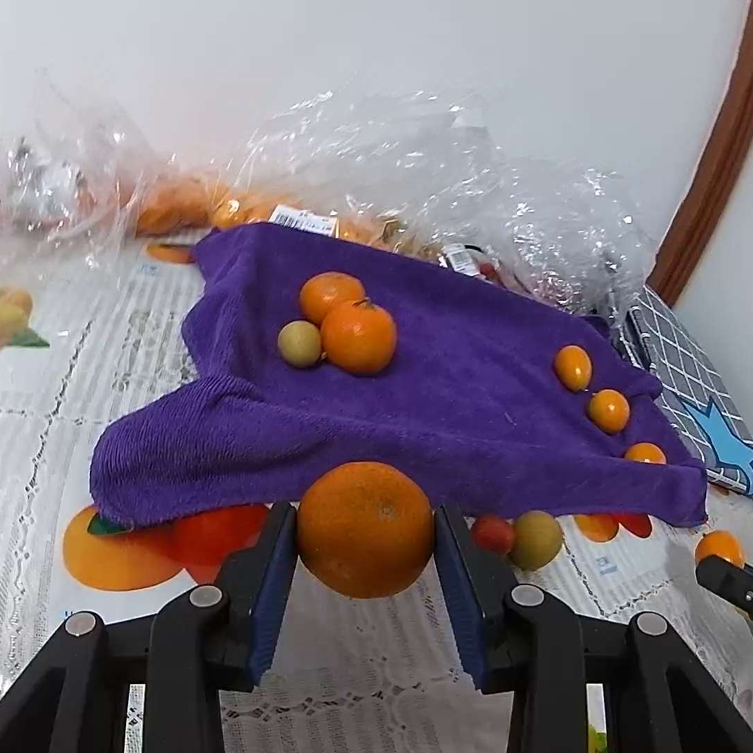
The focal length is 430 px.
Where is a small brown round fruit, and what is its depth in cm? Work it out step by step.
Pixel: (300, 341)
Edge pixels: (299, 320), (299, 368)
Size in the image = 368 - 320 = 48 px
True size ≈ 2.5 cm
Depth = focal length * true size / size in the image = 430 * 2.5 / 48 = 22.4 cm
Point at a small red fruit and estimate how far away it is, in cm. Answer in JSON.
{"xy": [494, 533], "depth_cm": 16.9}
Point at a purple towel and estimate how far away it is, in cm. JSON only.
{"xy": [470, 410], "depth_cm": 25.5}
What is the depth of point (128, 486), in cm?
13.5
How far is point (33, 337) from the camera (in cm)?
18.0
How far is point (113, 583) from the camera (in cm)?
11.5
